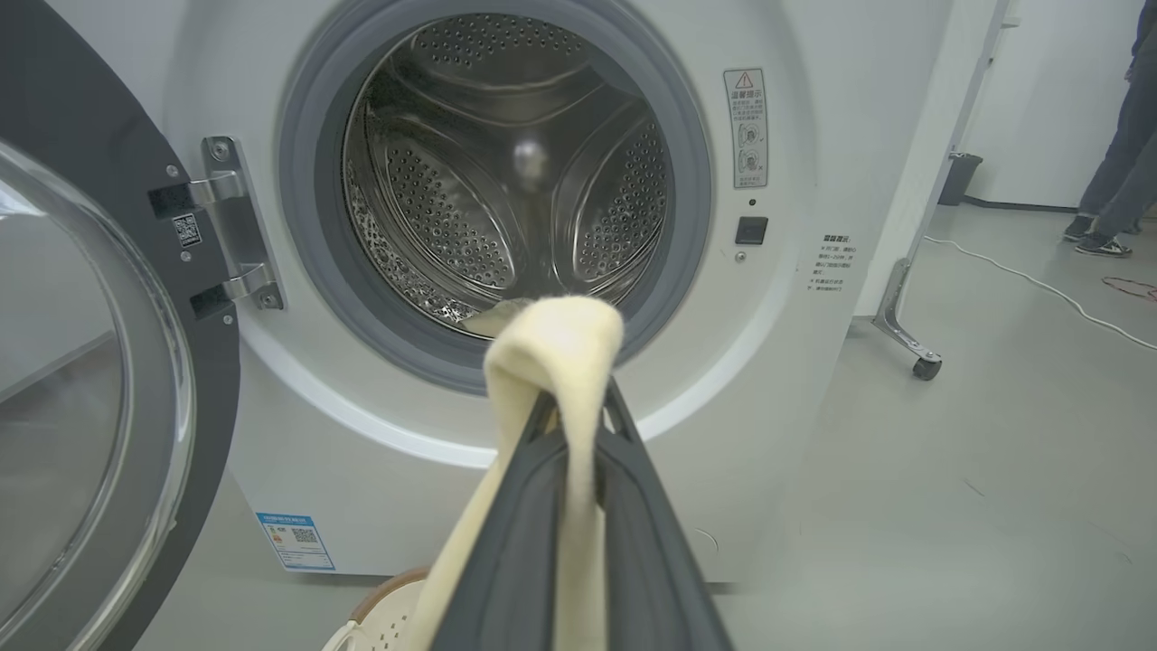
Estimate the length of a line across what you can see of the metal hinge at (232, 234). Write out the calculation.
Actual span ≈ 12.0 cm
Edges: (206, 139), (249, 295)
Apparent span = √((249 − 206)² + (295 − 139)²) = 162 px
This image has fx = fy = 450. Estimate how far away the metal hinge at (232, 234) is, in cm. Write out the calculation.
Depth = focal length × actual span ÷ apparent span = 450 × 12.0 ÷ 162 = 33.3 cm
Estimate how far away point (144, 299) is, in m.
0.208
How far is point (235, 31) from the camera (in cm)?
27.9
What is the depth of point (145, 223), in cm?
26.6
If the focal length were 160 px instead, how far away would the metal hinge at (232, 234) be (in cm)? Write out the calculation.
Depth = focal length × actual span ÷ apparent span = 160 × 12.0 ÷ 162 = 11.9 cm
